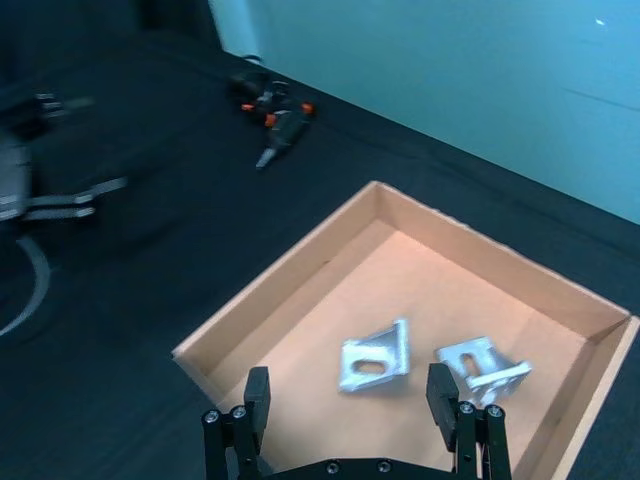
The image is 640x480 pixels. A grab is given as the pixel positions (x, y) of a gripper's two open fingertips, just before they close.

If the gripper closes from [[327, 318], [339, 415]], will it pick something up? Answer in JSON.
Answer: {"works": false, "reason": "misses"}

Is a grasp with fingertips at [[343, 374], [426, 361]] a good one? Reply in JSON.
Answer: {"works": true}

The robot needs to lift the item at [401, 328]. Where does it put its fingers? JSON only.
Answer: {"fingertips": [[372, 415], [400, 309]]}

